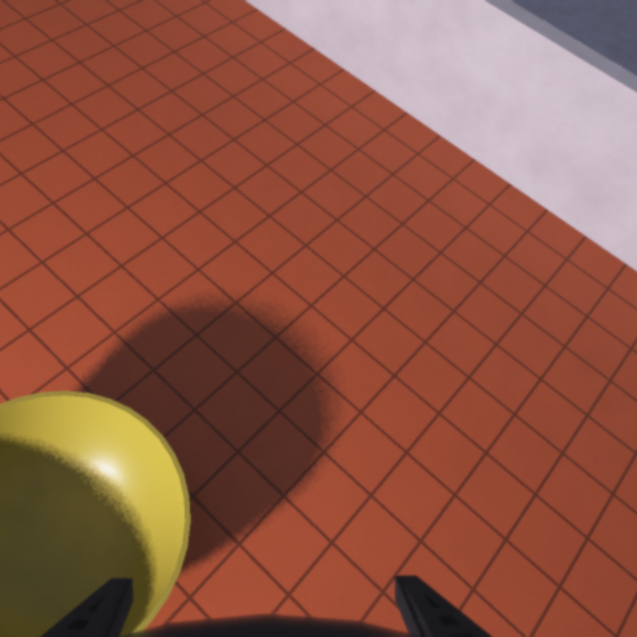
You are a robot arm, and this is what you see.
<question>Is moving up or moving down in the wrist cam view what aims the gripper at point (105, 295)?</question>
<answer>Up</answer>
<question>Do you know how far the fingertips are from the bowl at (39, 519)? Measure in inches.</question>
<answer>11.1 inches</answer>
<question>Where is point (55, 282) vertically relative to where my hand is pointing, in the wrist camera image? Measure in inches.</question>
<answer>2.3 inches up</answer>
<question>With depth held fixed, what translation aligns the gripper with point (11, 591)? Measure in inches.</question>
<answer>5.6 inches to the left, 4.5 inches down</answer>
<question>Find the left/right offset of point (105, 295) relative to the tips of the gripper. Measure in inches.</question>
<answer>4.7 inches to the left</answer>
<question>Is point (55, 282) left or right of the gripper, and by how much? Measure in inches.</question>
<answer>6.2 inches to the left</answer>
